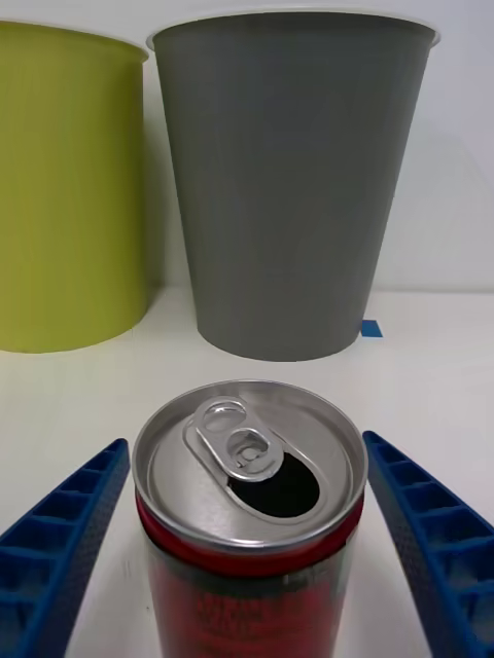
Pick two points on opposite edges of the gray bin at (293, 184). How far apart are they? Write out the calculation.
Actual span ≈ 22.5 cm
Opposite edges: (294, 12), (294, 360)
Span in pixels = 360 - 12 = 348 px
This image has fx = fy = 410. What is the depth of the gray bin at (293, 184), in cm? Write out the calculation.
Depth = focal length × actual span / span in pixels = 410 × 22.5 / 348 = 26.5 cm
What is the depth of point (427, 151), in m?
0.417
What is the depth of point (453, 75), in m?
0.386
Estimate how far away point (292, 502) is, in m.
0.082
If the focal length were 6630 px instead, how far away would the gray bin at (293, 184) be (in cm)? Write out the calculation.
Depth = focal length × actual span / span in pixels = 6630 × 22.5 / 348 = 428.7 cm
